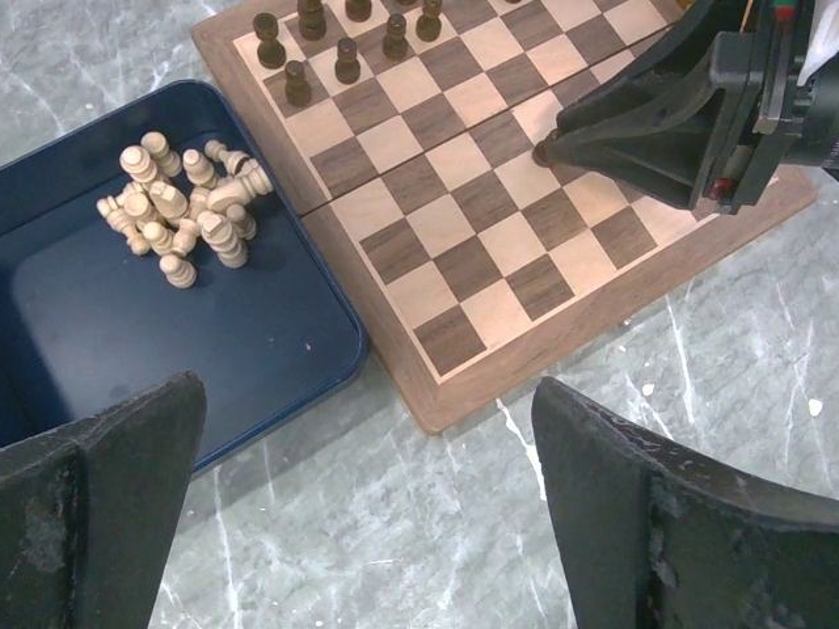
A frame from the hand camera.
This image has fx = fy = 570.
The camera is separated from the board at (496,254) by 33 cm.
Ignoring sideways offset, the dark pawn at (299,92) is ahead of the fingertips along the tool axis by 23 cm.
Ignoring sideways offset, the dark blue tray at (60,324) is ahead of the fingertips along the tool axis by 12 cm.
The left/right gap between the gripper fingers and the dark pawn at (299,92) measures 5 cm to the left.
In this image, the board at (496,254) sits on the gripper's right.
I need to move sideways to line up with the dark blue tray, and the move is 19 cm to the left.
